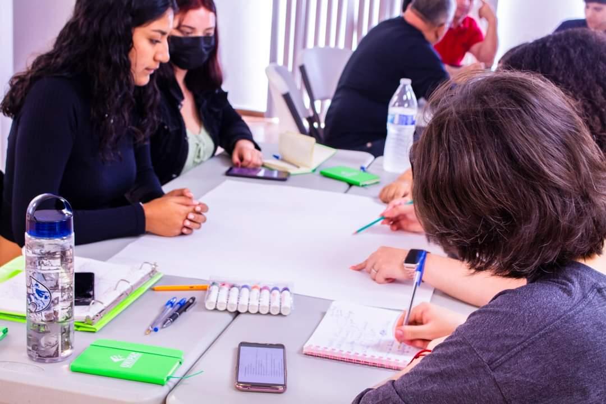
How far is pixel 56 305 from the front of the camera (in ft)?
3.10

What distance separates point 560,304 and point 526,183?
0.14 metres

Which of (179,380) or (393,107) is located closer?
(179,380)

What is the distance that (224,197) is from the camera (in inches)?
73.2

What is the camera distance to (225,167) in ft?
7.27

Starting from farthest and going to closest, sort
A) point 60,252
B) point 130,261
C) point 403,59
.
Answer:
1. point 403,59
2. point 130,261
3. point 60,252

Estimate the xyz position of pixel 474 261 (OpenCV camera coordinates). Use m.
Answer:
(0.21, 0.07, 0.84)

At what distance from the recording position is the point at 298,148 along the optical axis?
2229 mm

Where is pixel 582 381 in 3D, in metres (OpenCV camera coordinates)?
(0.30, 0.19, 0.74)

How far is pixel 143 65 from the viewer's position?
171cm

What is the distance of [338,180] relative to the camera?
2125mm

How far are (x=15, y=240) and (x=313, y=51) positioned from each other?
233 cm

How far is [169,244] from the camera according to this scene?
1.50 metres

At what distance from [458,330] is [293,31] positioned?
5228 millimetres

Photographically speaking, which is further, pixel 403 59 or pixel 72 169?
pixel 403 59

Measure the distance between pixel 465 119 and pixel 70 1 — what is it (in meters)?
3.62

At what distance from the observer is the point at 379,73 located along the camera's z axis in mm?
3055

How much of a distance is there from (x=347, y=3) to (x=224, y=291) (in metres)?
4.75

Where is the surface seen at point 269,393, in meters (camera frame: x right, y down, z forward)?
(-0.05, 0.26, 0.95)

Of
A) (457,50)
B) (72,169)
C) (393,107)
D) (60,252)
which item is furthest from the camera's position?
(457,50)

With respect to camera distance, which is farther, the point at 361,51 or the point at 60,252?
the point at 361,51

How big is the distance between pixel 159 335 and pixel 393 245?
667 mm

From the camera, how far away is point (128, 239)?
1527 mm
